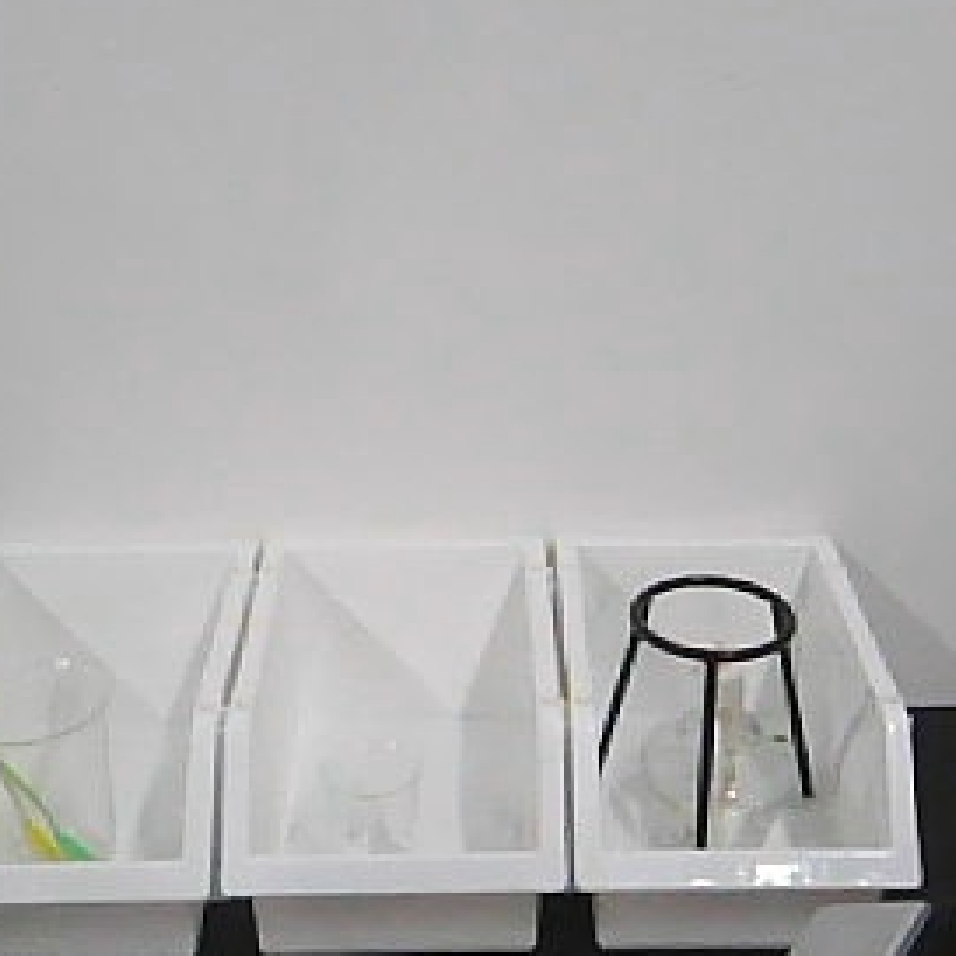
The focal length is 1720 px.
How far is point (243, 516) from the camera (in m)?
0.941
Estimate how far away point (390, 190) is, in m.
0.873
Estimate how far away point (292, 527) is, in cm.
94.6
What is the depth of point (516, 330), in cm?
90.4
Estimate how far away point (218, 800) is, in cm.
77.2
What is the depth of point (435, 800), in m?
0.912
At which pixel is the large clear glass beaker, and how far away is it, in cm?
(40, 723), 95.7 cm
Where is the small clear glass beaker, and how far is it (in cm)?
(379, 779), 91.7 cm
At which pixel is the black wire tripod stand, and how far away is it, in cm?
(716, 621), 95.7 cm
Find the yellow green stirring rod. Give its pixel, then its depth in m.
(50, 835), 0.862 m
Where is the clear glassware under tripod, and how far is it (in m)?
(649, 782), 0.920 m
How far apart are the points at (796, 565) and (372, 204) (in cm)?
29.9
